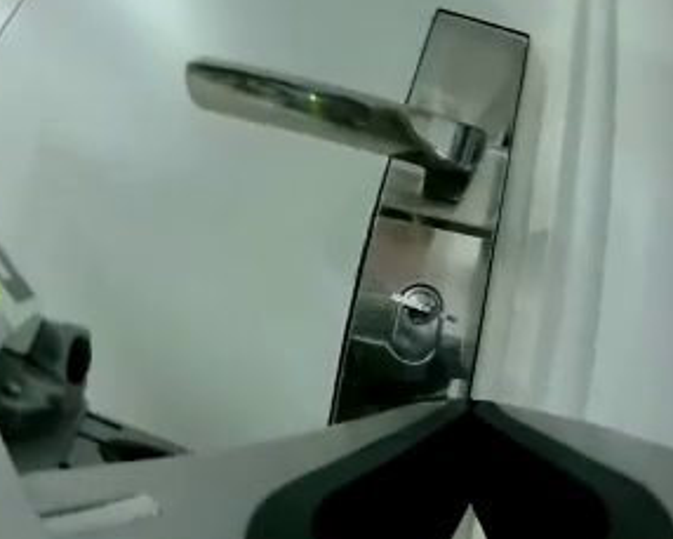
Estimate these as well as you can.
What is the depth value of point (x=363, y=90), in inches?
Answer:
8.1 inches
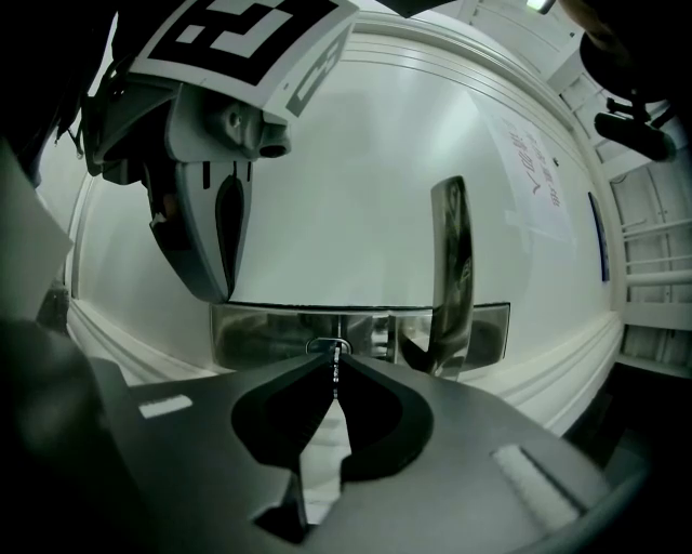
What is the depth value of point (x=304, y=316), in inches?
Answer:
5.3 inches
